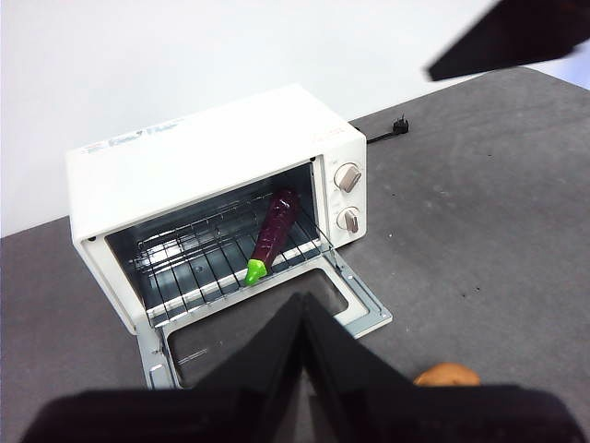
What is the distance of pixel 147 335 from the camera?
1.724 feet

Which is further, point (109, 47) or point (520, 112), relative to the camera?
point (520, 112)

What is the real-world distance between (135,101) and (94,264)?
15.97 inches

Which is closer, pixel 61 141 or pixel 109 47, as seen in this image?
pixel 109 47

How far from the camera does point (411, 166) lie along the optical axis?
81.9 cm

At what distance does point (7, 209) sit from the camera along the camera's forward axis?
0.768m

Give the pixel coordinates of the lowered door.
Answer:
(266, 319)

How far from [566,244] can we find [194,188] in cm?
54.3

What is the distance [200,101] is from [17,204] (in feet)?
1.265

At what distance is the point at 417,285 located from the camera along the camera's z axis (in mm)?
599

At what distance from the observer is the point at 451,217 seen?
70.0 cm

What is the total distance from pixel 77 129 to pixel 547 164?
2.791 feet

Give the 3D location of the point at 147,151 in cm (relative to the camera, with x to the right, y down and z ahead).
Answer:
(-20.4, -9.2, 55.1)

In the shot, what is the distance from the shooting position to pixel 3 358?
579mm

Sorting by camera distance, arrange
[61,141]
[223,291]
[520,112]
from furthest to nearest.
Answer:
[520,112]
[61,141]
[223,291]

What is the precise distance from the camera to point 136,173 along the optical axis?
0.514 metres

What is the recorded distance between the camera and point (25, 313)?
2.096ft

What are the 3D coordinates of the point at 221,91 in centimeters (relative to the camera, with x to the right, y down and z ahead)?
(-15.6, -25.3, 81.5)
